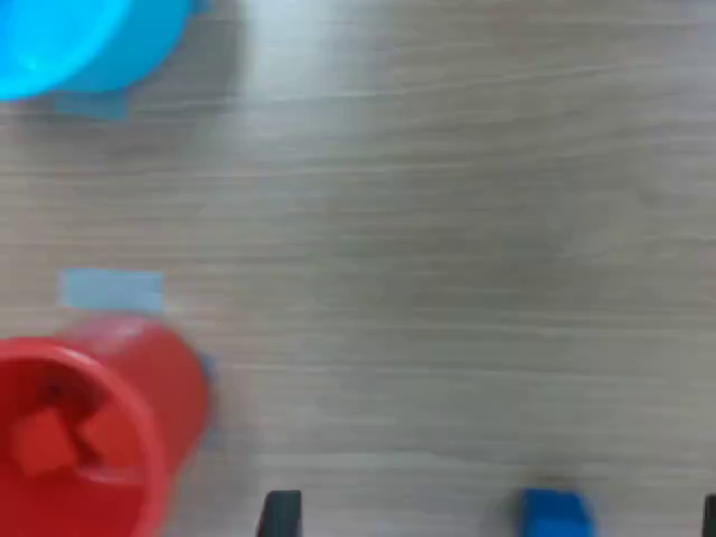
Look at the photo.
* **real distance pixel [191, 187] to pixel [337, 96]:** 7.2 cm
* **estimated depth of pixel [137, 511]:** 27.6 cm
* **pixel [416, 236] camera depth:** 28.6 cm
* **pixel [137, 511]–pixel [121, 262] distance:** 10.3 cm
